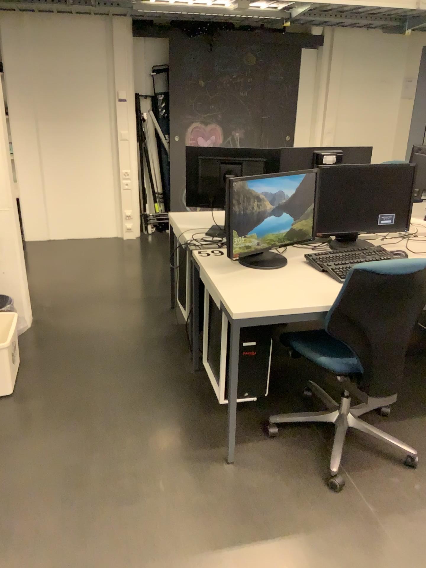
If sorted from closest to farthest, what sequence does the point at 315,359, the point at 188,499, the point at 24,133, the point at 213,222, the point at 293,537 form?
the point at 293,537 → the point at 188,499 → the point at 315,359 → the point at 213,222 → the point at 24,133

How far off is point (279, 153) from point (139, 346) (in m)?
1.45

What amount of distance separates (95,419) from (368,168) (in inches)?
73.6

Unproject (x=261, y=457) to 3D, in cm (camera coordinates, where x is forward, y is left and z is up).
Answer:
(211, -22, -80)

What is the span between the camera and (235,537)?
1724mm

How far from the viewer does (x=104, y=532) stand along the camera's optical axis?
1.73 meters

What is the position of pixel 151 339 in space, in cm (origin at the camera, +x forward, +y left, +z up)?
(309, 40, -40)

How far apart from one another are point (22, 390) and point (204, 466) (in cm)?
110

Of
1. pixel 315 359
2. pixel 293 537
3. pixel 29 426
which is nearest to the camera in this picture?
pixel 293 537

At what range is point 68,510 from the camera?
1.81m

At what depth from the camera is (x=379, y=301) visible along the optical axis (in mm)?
1780

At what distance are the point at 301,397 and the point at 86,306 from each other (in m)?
1.79

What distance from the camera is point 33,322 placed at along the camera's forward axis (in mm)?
3285

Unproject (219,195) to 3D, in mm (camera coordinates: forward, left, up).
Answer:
(2836, -45, 494)

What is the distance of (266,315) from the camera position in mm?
1858

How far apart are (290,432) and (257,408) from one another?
22cm

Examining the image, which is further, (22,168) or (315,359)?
(22,168)

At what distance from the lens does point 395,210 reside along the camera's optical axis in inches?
101

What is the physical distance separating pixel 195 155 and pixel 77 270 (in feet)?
6.38

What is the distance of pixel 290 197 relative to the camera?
2.30 meters

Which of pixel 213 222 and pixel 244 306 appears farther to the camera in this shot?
pixel 213 222

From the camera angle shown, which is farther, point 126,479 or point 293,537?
point 126,479

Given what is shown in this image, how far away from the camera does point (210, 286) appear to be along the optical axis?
209 centimetres
